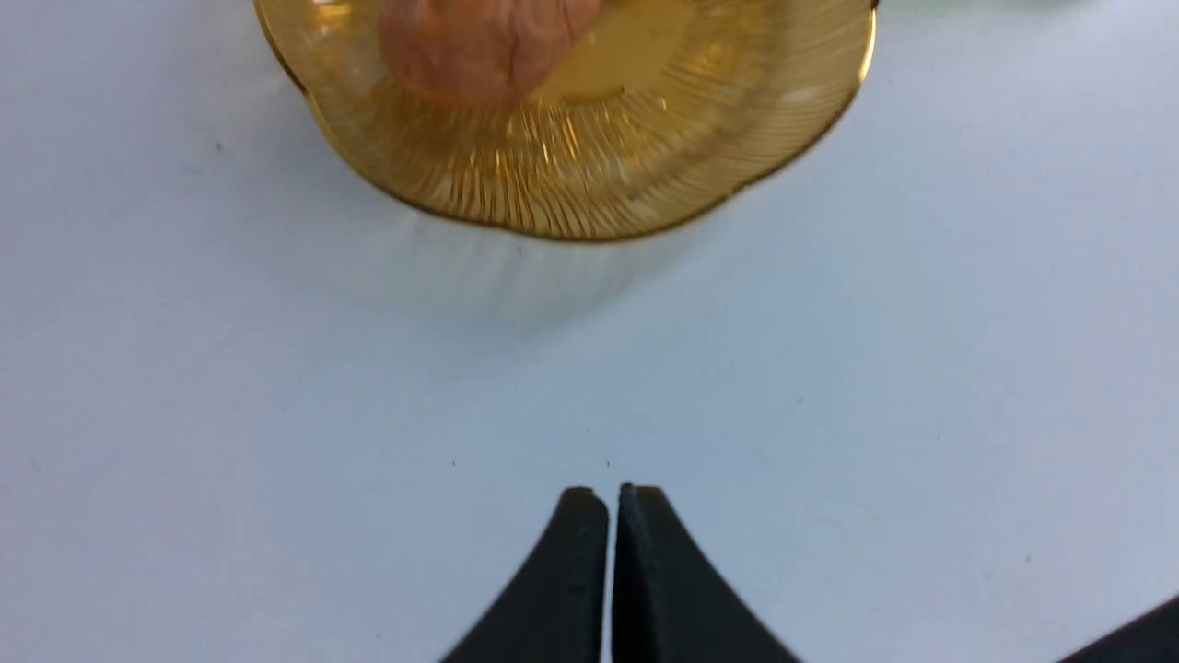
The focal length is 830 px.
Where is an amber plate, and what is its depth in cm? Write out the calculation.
Position in the image: (589, 185)
Edge pixels: (316, 121), (836, 121)
Apparent span = 836 - 316 = 520 px
Real span ≈ 21.3 cm
Distance = focal length · real span / apparent span = 830 · 21.3 / 520 = 34.0 cm
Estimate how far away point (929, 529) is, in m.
0.371
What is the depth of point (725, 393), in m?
0.369
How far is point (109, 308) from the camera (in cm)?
35.8
